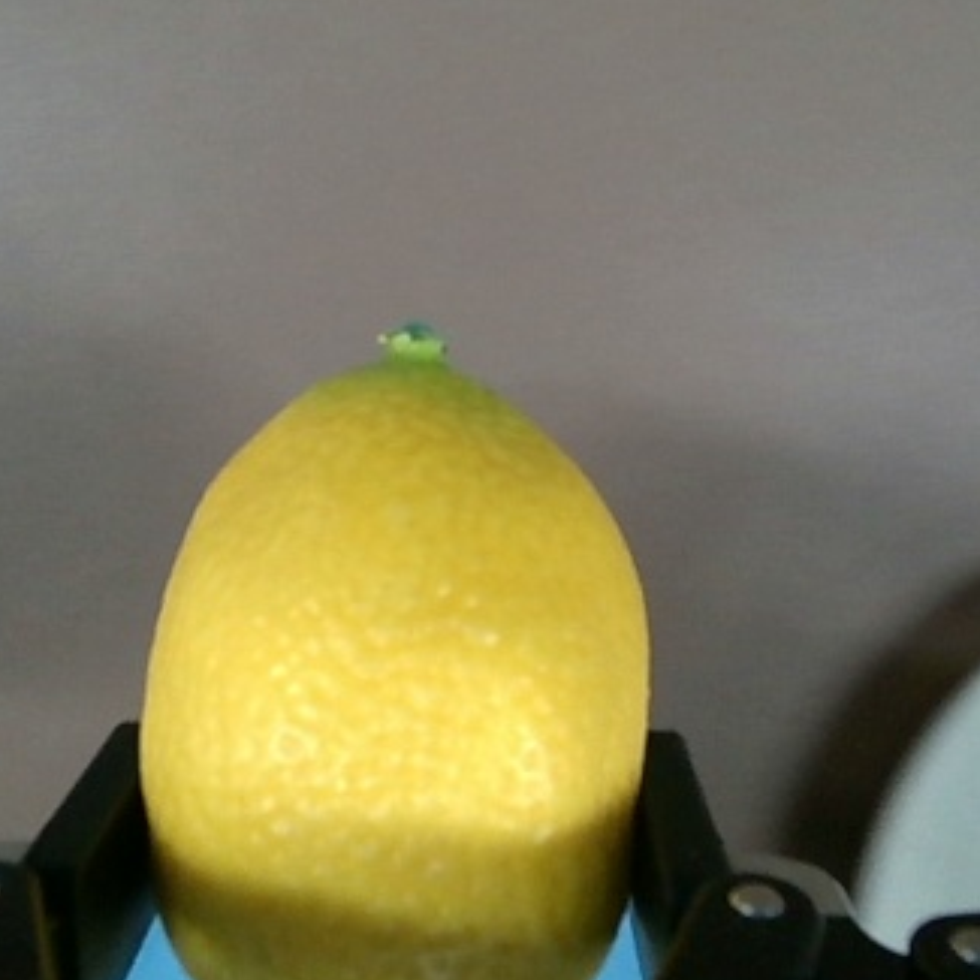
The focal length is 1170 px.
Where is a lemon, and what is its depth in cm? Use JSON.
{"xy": [396, 710], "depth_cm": 11.1}
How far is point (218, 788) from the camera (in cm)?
11.6
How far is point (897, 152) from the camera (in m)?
0.28
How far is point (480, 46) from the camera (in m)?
0.28
